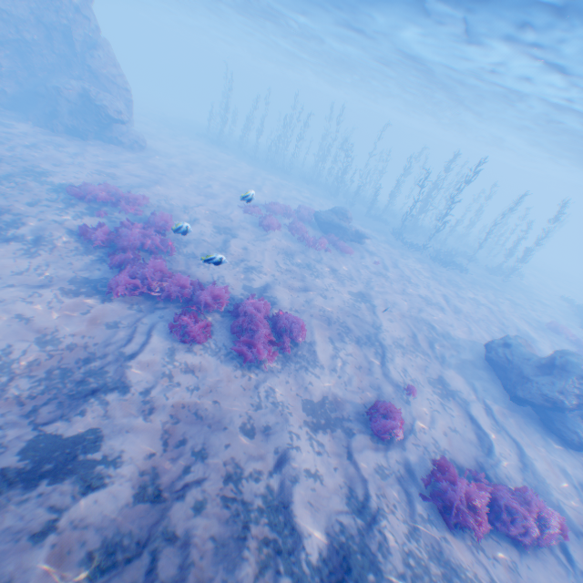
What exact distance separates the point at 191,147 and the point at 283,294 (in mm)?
24934

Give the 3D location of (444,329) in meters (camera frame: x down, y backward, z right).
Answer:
(1.85, -14.27, 7.51)

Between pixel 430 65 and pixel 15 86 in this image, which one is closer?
pixel 15 86

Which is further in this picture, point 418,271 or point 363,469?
point 418,271

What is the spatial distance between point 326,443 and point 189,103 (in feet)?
273

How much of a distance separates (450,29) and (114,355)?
22670 mm

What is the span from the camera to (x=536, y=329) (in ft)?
62.1

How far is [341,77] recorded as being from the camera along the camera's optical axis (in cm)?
4281

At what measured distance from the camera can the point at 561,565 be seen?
20.5ft

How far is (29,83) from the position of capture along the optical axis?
63.5 feet

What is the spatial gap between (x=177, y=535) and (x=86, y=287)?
23.6 feet

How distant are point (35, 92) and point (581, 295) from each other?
182 feet

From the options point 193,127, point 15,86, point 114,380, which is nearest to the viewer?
point 114,380

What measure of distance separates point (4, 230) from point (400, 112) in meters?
60.0

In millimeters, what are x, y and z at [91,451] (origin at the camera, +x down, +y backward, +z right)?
(2616, -4770, -3272)

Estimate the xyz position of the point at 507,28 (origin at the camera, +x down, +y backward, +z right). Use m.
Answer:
(-12.54, -13.91, 10.33)

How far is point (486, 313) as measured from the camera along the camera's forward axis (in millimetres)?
18141

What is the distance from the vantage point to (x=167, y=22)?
5916 centimetres

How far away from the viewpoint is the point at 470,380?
37.0 feet

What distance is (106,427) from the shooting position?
5309 mm

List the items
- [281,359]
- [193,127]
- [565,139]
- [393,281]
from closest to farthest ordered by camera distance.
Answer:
[281,359]
[393,281]
[565,139]
[193,127]

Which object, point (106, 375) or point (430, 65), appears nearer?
point (106, 375)

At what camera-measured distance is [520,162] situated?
5350 cm
